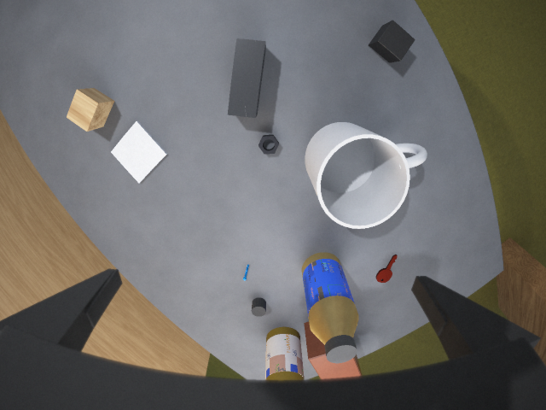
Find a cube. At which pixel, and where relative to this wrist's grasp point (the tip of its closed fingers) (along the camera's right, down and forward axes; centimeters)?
[392, 42], offset (12.0, -18.8, 13.6)

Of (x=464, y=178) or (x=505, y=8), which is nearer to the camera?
(x=464, y=178)

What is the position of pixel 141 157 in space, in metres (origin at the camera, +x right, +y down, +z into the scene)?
(-0.154, -0.056, 0.298)

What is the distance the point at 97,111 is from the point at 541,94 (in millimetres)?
1725

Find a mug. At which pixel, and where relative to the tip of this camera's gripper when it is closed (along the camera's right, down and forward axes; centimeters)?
[359, 173], offset (10.1, -6.3, 21.8)

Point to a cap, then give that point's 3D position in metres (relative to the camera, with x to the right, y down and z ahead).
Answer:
(258,307), at (-0.019, 0.141, 0.367)

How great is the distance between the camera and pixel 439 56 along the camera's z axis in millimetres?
254

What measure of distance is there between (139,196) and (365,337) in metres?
0.420

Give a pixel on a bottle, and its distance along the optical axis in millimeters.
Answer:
(330, 306), 263 millimeters

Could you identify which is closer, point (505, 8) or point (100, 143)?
point (100, 143)

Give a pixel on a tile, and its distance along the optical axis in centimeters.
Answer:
(138, 152), 29.6 centimeters

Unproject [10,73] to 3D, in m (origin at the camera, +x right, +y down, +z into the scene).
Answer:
(-0.381, -0.193, 0.243)

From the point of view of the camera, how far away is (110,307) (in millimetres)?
532

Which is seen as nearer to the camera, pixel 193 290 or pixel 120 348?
pixel 193 290

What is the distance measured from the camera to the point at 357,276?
37.1 cm

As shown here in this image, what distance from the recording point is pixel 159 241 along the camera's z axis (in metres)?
0.347

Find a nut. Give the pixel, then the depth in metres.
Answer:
[265, 149], 0.293 metres

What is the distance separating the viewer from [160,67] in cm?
26.2

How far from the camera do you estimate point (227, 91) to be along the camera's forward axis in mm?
276

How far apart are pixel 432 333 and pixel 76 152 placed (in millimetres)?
1933

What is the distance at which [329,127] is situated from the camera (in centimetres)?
27.4

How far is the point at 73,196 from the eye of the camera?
32.1cm

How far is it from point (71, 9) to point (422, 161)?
1.441ft
